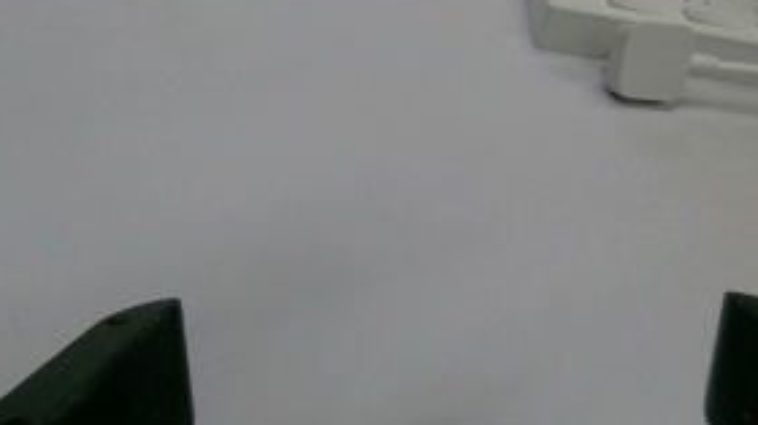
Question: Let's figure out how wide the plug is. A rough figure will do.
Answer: 39 mm

